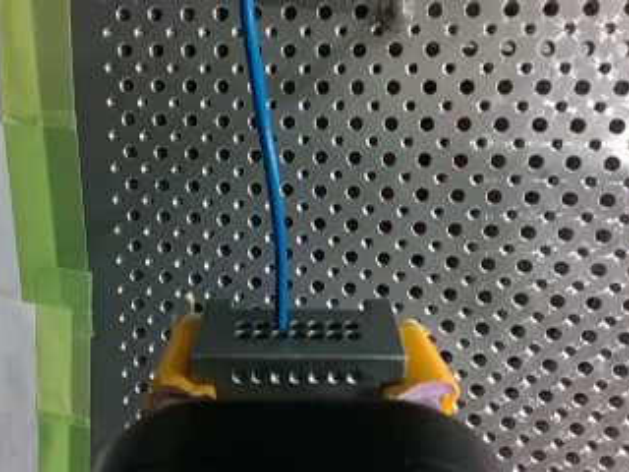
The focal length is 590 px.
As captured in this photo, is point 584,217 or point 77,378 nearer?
point 584,217

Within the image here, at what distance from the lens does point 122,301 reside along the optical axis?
0.39 meters

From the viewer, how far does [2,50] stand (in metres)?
0.37

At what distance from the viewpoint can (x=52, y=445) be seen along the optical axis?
1.379 feet

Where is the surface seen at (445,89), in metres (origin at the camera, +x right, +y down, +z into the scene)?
(0.073, -0.082, 0.337)

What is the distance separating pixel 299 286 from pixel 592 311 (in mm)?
172

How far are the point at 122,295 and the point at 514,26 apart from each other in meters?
0.29

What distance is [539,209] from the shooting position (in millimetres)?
344

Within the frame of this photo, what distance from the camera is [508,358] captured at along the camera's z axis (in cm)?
36.9

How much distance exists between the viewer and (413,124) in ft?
1.13

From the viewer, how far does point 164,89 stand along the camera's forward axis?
1.175 ft

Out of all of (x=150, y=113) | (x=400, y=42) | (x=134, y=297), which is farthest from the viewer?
(x=134, y=297)

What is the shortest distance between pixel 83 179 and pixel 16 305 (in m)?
0.11

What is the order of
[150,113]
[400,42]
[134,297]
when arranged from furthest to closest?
[134,297], [150,113], [400,42]

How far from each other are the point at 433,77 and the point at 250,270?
6.21 inches

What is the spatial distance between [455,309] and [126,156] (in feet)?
0.74

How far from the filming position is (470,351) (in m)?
0.36

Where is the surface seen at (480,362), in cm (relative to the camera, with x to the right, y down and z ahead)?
(10.3, 7.9, 37.1)

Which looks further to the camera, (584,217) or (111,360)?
(111,360)

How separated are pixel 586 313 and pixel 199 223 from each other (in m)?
0.24

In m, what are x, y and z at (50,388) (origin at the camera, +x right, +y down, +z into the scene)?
(-0.187, 0.108, 0.411)

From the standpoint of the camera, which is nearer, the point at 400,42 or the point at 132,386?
the point at 400,42

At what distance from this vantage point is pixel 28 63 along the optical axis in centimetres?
36.6
